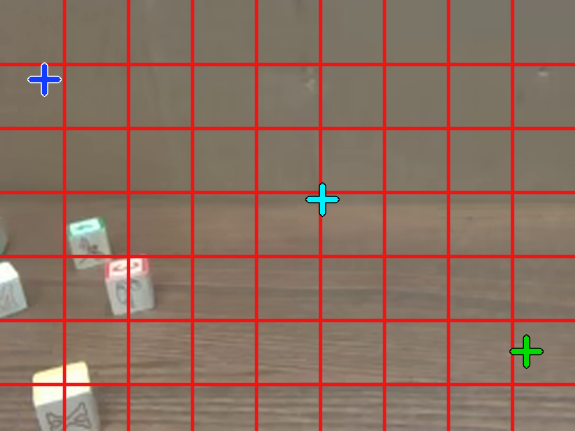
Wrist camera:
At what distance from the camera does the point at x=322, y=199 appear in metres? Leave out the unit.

0.662

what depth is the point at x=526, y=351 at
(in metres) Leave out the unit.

0.419

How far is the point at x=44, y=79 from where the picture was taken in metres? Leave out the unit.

0.705

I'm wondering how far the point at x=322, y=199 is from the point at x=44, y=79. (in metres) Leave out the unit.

0.302

